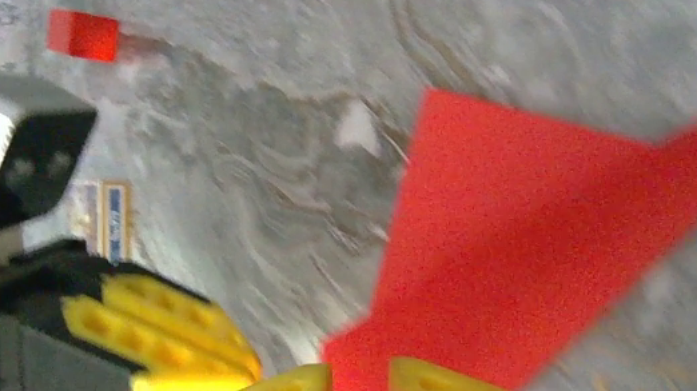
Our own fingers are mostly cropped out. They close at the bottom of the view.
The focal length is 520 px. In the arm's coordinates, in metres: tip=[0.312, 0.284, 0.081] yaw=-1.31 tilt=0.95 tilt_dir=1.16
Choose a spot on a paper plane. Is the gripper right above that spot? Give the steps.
Paper plane: at (528, 228)
Going straight down, the gripper lands at: (533, 337)
Offset right in the image: about 0.000 m
Offset up in the image: about 0.028 m
Image right, in the arm's axes = (cos(yaw), sin(yaw)) = (cos(-1.31), sin(-1.31)) = (0.258, -0.966)
Image up, in the arm's axes = (-sin(yaw), cos(yaw)) = (0.966, 0.258)
Move = offset right * image right + offset up * image up = 0.000 * (0.258, -0.966) + 0.028 * (0.966, 0.258) = (0.027, 0.007) m
Goal = tip + move = (0.312, 0.284) + (0.027, 0.007) = (0.339, 0.291) m
Distance to move = sqrt(0.027^2 + 0.007^2) = 0.028 m
Lined up (within 0.02 m)? 0.028 >= 0.02, so no
